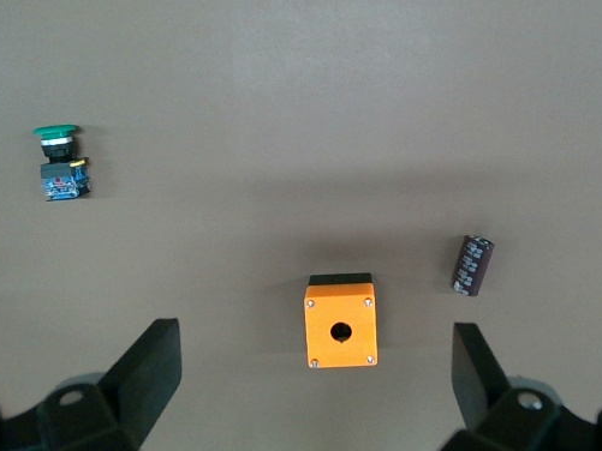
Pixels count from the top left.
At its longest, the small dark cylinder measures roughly 0.07 m.
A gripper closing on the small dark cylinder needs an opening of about 0.03 m.
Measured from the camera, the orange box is 0.49 m away.
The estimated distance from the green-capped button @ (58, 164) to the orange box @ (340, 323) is 0.34 m.
